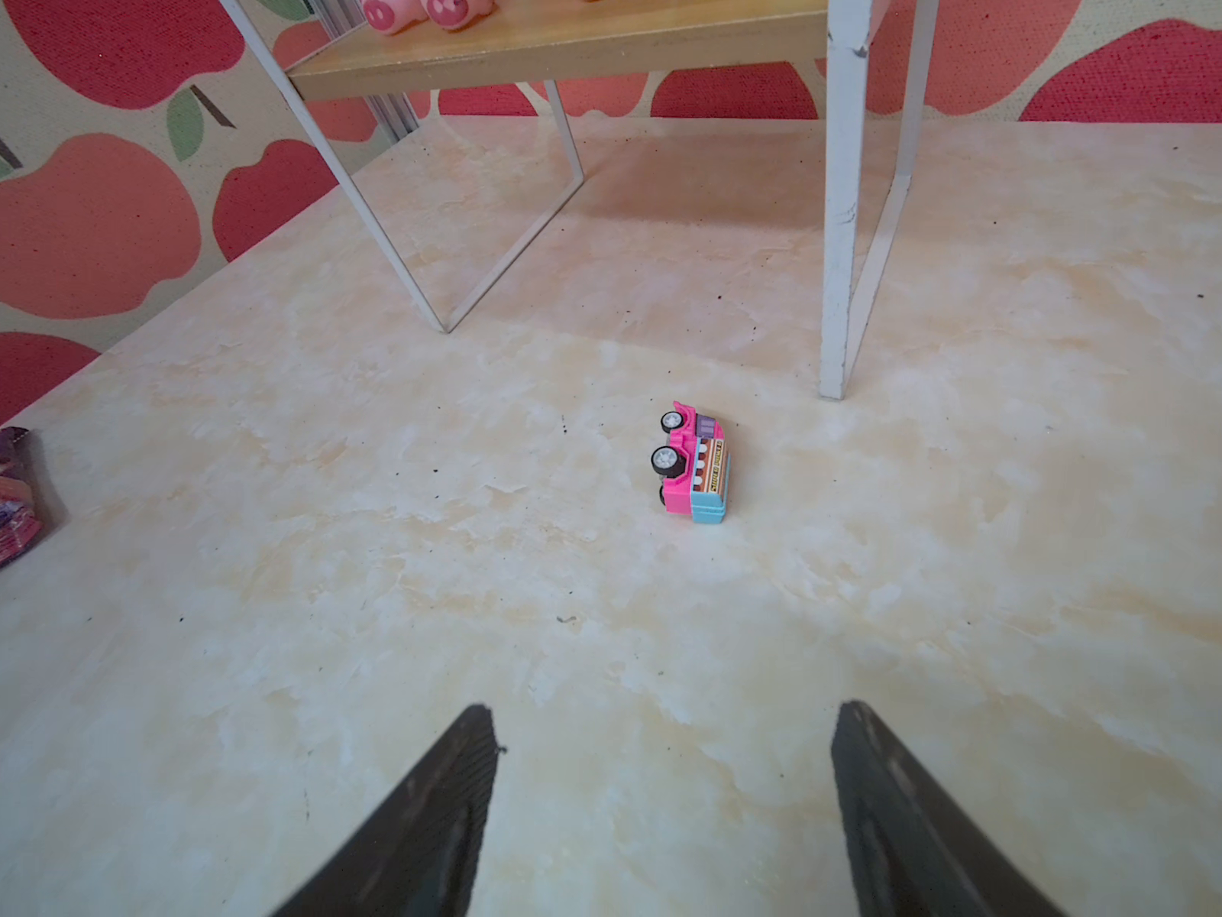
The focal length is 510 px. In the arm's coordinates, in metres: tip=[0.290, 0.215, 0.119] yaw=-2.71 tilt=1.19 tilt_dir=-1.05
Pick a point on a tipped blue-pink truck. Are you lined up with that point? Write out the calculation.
Tipped blue-pink truck: pixel (693, 464)
Spot straight below the gripper: (729, 820)
Offset right in the picture ≈ -0.003 m
Offset up in the picture ≈ 0.123 m
Picture right, in the arm's axes = (cos(yaw), sin(yaw)) = (cos(-2.71), sin(-2.71)) = (-0.908, -0.418)
Picture up, in the arm's axes = (-sin(yaw), cos(yaw)) = (0.418, -0.908)
Move = offset right × picture right + offset up × picture up = -0.003 × (-0.908, -0.418) + 0.123 × (0.418, -0.908) = (0.054, -0.110) m
New position = tip + move = (0.290, 0.215) + (0.054, -0.110) = (0.344, 0.105) m
Length of the move = √(0.054² + (-0.110)²) = 0.123 m
Lined up (within 0.02 m)? 0.123 ≥ 0.02, so no
